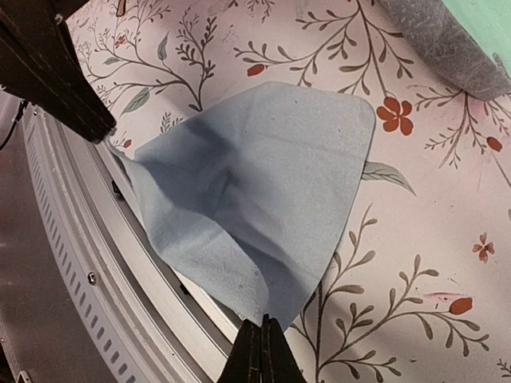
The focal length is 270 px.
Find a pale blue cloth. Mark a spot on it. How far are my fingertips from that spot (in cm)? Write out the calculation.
Where the fingertips would meet: pixel (260, 328), depth ≈ 9.3 cm
Pale blue cloth: pixel (245, 189), depth ≈ 13.0 cm
Forward = object depth - fingertip depth = 13.0 - 9.3 = 3.7 cm
Right of the fingertips ≈ -0.7 cm
Down from the fingertips ≈ -5.2 cm
Distance = √(forward² + right² + down²) = √(3.7² + (-0.7)² + (-5.2)²) = 6.4 cm
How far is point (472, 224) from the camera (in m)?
0.087
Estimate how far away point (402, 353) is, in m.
0.091
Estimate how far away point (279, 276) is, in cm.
11.7
